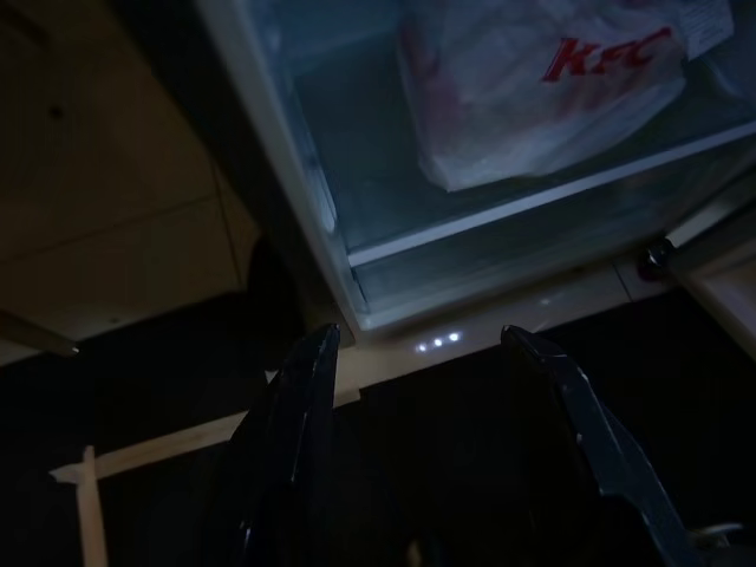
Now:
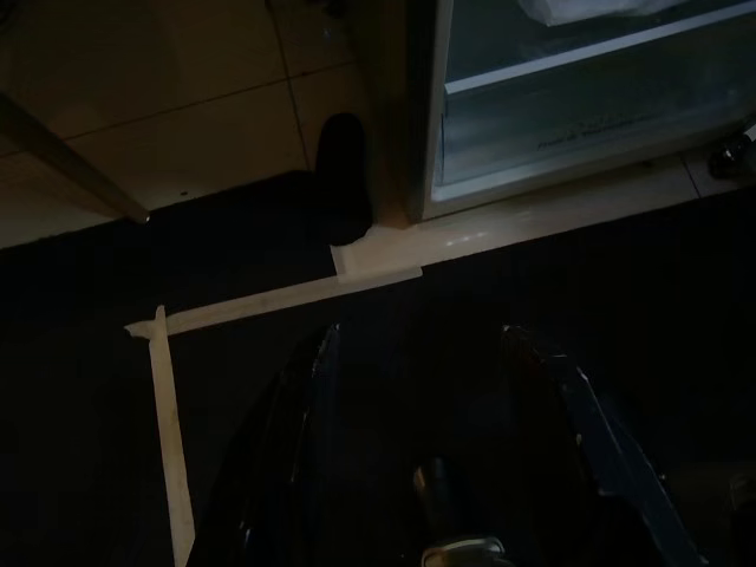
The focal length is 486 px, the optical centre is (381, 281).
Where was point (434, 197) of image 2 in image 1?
[362, 327]
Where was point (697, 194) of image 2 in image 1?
[628, 297]
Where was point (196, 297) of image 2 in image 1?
[127, 434]
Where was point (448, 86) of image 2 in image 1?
[351, 259]
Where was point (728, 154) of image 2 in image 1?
[652, 259]
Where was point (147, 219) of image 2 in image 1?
[75, 350]
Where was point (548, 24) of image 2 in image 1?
[448, 190]
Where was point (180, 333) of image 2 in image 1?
[110, 476]
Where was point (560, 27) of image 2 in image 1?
[460, 192]
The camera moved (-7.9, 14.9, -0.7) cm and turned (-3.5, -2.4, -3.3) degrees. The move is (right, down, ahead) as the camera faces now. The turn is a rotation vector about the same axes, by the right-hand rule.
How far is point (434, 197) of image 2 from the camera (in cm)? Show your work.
Match in image 1: (362, 327)
Lens distortion: small
Without the rotation = (362, 327) rotated by (3.5, 2.4, 3.3) degrees = (381, 297)
Shift in y = 297 − 197 = 100 px
Pixels from centre = 297 − 281 = 16 px
Depth = (focal length × move down − pixels from centre × move ahead) / shift = (486 × 14.9 − 16 × (-0.7)) / 100 = (7241.4 − (-11.2)) / 100 = 7252.6 / 100 = 72.5 cm
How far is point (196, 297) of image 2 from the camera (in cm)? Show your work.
Match in image 1: (127, 434)
Lens distortion: small
Without the rotation = (127, 434) rotated by (3.5, 2.4, 3.3) degrees = (149, 386)
Shift in y = 386 − 297 = 89 px
Pixels from centre = 386 − 281 = 105 px
Depth = (focal length × move down − pixels from centre × move ahead) / shift = (486 × 14.9 − 105 × (-0.7)) / 89 = (7241.4 − (-73.5)) / 89 = 7314.9 / 89 = 82.2 cm
